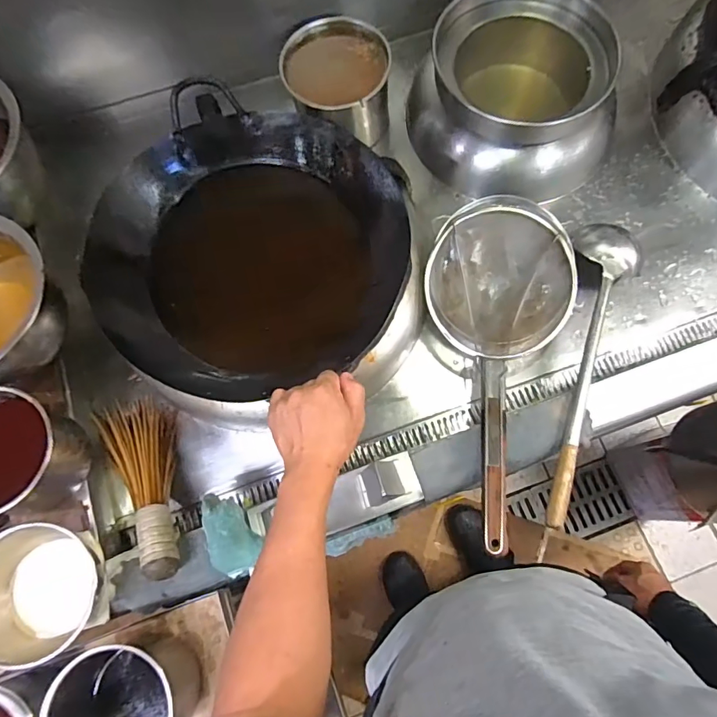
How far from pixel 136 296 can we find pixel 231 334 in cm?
15.7

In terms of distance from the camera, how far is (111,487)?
794 millimetres

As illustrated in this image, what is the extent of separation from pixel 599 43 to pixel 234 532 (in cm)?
99.5

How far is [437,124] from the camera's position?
0.903 m

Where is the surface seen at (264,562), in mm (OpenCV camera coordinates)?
(-88, 197, 431)

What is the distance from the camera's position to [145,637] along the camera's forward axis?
669 mm

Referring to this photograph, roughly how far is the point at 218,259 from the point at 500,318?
1.533ft

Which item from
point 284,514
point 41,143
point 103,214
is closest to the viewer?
point 284,514

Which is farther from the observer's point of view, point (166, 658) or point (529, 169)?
point (529, 169)

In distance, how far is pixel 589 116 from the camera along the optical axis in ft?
2.775

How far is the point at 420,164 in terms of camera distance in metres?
0.958

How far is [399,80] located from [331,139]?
0.378 meters

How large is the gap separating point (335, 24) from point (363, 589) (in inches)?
54.01

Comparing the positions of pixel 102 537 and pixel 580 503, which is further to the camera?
pixel 580 503

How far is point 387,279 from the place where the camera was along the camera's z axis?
2.254 feet

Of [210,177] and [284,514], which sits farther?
[210,177]

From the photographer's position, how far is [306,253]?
77.1 centimetres

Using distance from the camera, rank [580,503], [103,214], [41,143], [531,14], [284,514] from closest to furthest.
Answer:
[284,514]
[103,214]
[531,14]
[41,143]
[580,503]

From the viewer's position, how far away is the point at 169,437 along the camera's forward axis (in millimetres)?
776

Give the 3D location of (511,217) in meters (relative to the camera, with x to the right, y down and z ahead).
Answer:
(0.253, -0.224, 0.754)

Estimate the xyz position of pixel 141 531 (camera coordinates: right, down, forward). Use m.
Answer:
(-0.302, 0.249, 0.660)

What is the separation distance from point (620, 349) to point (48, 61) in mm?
1154

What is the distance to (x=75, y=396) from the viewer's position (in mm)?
829
